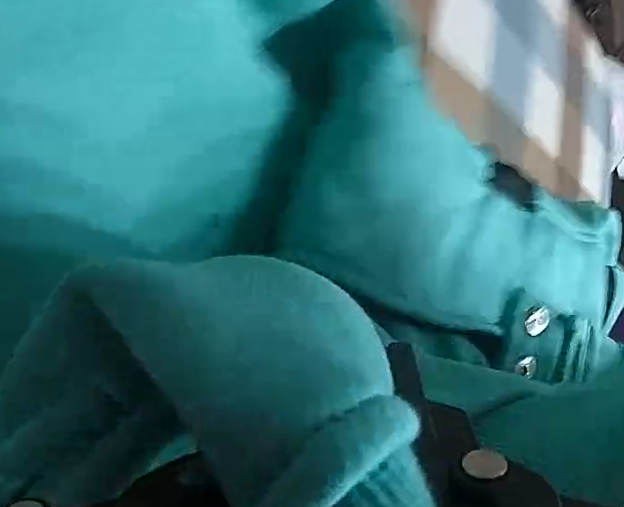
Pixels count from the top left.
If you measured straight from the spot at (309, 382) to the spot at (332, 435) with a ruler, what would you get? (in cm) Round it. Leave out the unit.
1

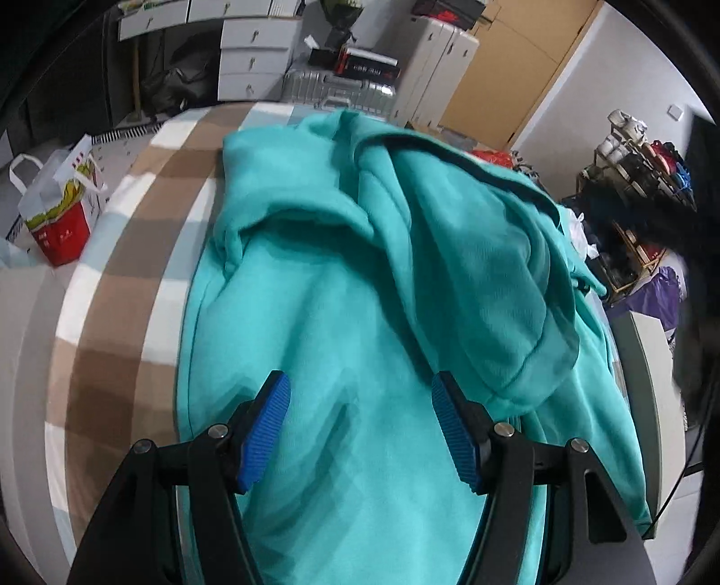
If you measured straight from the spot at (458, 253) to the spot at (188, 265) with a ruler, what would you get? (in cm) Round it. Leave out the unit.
17

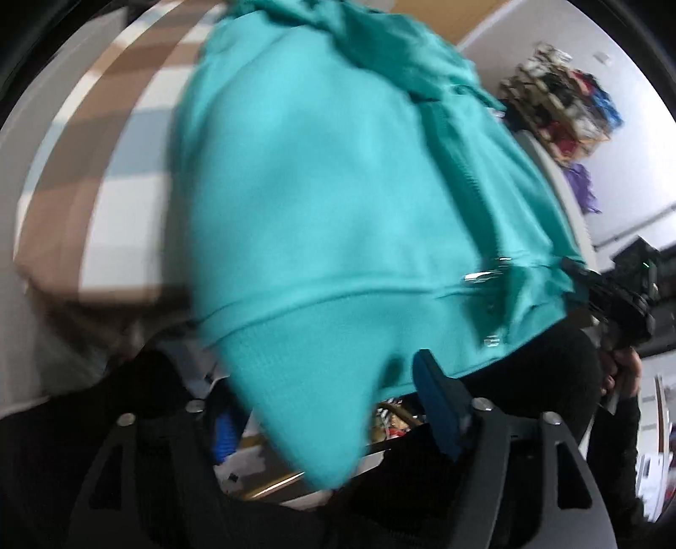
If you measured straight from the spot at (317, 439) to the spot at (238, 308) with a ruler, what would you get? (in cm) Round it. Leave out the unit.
5

